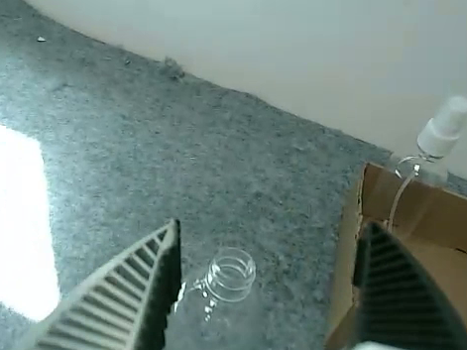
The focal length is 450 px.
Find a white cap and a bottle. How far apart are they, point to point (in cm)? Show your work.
White cap: at (440, 133), depth ≈ 30.0 cm
Bottle: at (422, 167), depth ≈ 32.2 cm
Gap across the image ≈ 2.3 cm
Depth gap = 32.2 − 30.0 = 2.2 cm
Distance = √(gap across the image² + depth gap²) = √(2.3² + 2.2²) = 3.2 cm
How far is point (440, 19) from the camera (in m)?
0.43
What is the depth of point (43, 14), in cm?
57.1
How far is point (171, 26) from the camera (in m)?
0.52
